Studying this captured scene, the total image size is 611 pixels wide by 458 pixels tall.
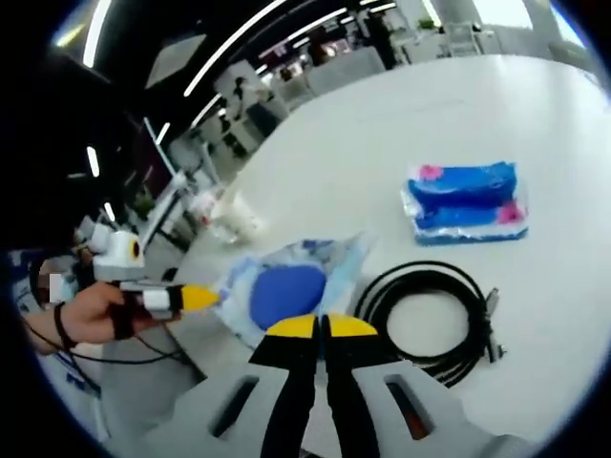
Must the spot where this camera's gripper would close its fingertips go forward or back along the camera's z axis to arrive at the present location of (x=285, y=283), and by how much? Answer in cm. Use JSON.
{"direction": "forward", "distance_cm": 6.7}

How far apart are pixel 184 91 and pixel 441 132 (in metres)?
5.02

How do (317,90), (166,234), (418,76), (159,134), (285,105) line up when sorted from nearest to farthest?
(418,76), (317,90), (166,234), (285,105), (159,134)

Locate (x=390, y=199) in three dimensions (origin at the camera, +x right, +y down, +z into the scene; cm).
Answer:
(9.6, -3.0, 24.0)

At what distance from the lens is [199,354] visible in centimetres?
23.8

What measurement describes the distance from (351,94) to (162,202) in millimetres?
770

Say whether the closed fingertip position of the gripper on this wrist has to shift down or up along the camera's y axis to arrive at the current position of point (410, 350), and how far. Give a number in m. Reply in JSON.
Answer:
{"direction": "down", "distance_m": 0.046}

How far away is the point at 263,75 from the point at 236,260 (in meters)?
4.04

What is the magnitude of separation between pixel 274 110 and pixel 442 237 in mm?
3481

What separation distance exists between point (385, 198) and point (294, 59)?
3.65 m

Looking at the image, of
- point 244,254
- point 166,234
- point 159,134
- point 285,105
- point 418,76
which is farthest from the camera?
point 159,134

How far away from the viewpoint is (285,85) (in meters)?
2.39

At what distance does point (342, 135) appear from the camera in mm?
443

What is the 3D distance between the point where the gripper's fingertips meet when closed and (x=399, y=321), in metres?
0.07

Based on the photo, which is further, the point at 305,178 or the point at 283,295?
the point at 305,178

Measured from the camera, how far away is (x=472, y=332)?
9.6cm

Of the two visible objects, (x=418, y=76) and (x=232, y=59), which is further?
(x=232, y=59)

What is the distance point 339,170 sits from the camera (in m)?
0.35

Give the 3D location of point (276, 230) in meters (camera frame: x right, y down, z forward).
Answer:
(-0.062, 0.010, 0.332)

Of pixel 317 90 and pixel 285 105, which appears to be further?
pixel 285 105

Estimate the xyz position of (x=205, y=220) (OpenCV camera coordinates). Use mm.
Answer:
(-202, -6, 341)

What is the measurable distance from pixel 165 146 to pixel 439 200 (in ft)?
17.95

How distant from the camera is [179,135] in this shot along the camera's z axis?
149.05 inches

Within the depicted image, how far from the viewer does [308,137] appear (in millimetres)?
552

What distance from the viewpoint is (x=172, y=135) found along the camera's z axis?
12.172 ft

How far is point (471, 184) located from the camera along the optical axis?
15.5 centimetres

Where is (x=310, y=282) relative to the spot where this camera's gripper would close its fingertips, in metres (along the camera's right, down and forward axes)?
(-0.014, -0.004, 0.046)
